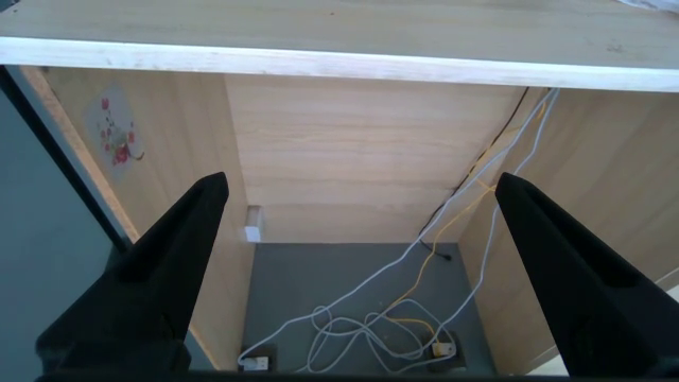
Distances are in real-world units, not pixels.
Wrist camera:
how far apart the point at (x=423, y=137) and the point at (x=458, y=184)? 246 mm
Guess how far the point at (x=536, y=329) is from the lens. 934 mm
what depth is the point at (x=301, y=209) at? 1188 mm
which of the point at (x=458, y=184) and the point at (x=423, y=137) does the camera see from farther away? the point at (x=458, y=184)
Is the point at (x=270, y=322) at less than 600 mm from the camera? no
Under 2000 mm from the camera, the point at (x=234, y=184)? yes
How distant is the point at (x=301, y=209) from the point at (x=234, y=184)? 287 mm
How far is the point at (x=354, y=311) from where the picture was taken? 1190 mm
